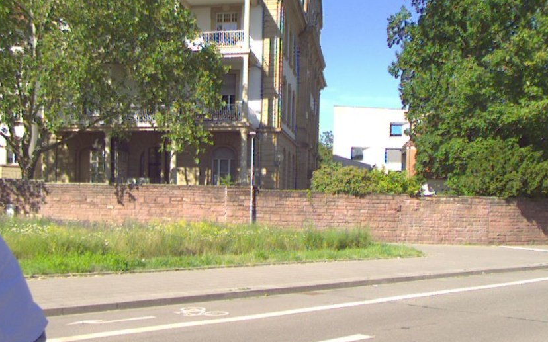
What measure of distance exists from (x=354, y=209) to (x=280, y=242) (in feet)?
36.8

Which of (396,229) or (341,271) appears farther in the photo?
(396,229)

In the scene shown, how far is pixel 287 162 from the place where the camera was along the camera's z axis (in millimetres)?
47099

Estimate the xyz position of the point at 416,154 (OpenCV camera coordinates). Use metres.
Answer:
(14.37, -1.56, 70.44)

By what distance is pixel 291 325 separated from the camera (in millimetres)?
9129

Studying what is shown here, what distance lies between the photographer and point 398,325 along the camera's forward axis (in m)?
9.44

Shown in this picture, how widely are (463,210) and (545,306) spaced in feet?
69.3

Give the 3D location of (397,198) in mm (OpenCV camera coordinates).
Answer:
(5572, 1271, 31313)

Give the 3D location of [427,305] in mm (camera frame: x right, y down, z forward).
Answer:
(2636, 2268, 11801)

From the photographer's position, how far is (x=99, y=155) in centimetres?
4188

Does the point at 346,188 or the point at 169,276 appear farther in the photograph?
the point at 346,188

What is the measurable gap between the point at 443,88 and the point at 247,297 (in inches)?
1263

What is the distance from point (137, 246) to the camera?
54.1 ft

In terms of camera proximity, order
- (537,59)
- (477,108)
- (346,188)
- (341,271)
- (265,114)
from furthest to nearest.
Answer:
1. (265,114)
2. (477,108)
3. (537,59)
4. (346,188)
5. (341,271)

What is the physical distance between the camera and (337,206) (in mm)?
30649

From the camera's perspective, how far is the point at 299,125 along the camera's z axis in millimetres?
53987

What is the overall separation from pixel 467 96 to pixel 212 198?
15311 millimetres

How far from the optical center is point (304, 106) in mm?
54095

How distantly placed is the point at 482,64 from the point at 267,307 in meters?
26.3

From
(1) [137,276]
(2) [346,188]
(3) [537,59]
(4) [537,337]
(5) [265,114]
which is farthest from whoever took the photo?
(5) [265,114]

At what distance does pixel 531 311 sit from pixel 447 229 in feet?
70.1

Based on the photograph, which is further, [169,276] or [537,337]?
[169,276]

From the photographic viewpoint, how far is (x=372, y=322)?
9.66 meters
